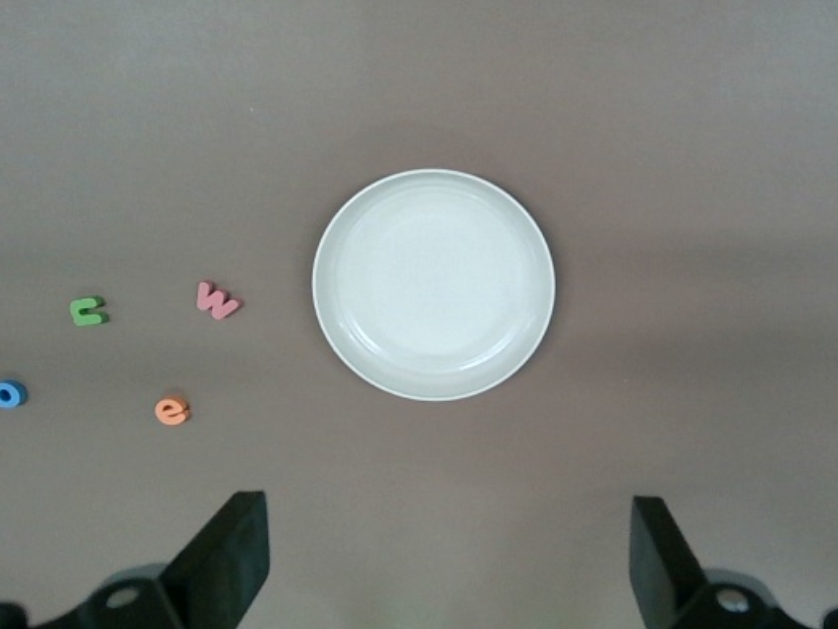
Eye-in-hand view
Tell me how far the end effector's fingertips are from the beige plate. ~14.5 inches
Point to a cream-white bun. This photo doesn't show any cream-white bun.
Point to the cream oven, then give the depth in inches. I can't see the cream oven here.
